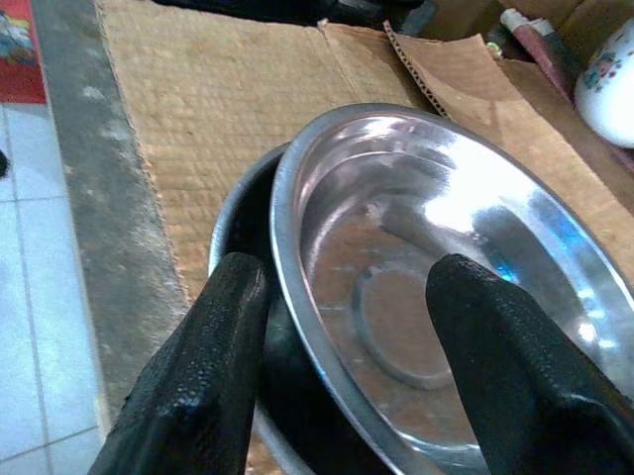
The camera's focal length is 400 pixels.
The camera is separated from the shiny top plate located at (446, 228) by 193 mm.
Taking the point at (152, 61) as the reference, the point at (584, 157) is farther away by 158 mm.
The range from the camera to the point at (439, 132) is 175 mm.
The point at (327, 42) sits 268 mm from the camera.
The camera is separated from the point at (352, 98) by 248 mm.
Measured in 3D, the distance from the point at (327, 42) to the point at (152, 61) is 123 mm.
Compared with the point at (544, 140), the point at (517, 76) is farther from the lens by 72 mm.
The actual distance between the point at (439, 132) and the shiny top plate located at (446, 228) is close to 47 mm.
